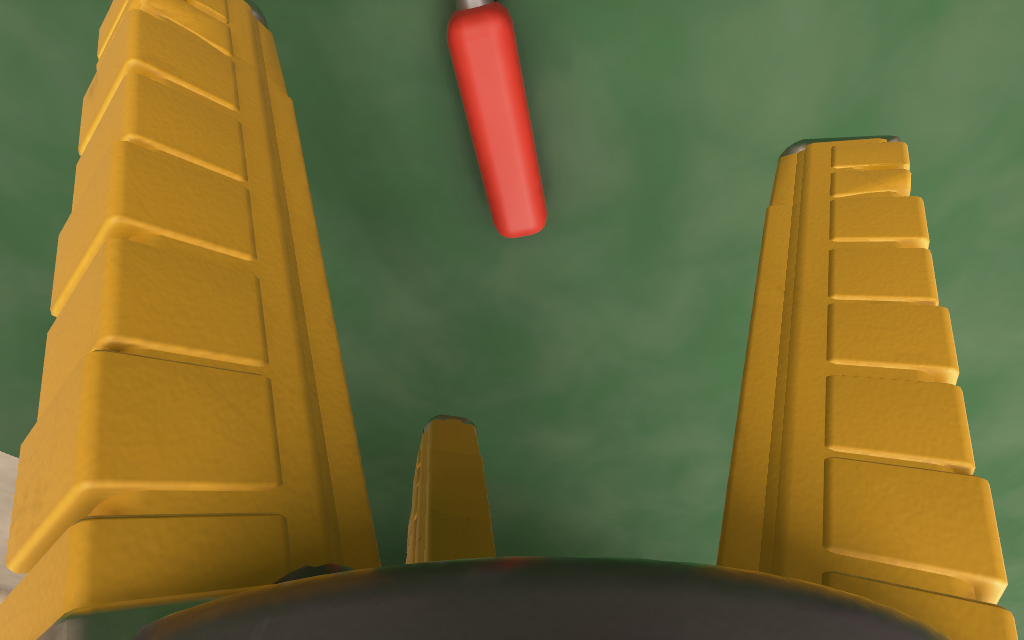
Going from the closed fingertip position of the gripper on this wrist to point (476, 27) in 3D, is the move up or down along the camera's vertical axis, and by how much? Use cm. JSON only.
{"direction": "up", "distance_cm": 5.7}

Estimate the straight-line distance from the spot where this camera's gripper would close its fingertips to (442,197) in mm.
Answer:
76

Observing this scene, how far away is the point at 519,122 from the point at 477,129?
1.2 centimetres

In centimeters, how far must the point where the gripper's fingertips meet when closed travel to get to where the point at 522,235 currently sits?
6.2

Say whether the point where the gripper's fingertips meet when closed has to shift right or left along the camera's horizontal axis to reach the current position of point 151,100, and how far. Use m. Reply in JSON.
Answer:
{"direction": "left", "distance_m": 0.038}

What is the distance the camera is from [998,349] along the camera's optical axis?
0.260 meters

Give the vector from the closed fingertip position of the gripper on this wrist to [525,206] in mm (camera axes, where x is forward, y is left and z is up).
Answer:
(51, -6, 18)

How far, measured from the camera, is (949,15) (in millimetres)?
170

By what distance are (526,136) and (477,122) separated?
0.015 metres

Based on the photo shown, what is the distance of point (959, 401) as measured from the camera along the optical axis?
2.67 inches

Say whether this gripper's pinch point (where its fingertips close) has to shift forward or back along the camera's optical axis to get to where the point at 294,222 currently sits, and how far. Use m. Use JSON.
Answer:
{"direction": "back", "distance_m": 0.060}

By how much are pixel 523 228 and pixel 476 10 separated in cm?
6.4

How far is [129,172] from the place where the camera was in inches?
2.29

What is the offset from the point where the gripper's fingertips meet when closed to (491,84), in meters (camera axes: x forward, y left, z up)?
(0.026, 0.003, 0.046)

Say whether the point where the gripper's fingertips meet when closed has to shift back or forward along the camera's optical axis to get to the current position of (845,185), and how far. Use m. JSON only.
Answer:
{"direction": "back", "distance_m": 0.033}

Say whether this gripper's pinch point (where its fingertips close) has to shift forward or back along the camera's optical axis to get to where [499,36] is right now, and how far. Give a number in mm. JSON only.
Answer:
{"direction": "forward", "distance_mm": 19}

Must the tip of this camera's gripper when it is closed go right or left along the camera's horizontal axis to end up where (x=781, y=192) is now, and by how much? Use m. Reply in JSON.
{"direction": "right", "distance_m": 0.051}

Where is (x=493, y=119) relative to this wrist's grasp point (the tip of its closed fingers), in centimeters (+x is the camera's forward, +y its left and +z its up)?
(3.3, 0.3, 3.9)

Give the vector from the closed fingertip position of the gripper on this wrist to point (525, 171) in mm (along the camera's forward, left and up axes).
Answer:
(44, -6, 27)

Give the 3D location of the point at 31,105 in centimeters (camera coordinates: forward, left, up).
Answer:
(17.9, 14.5, 6.5)
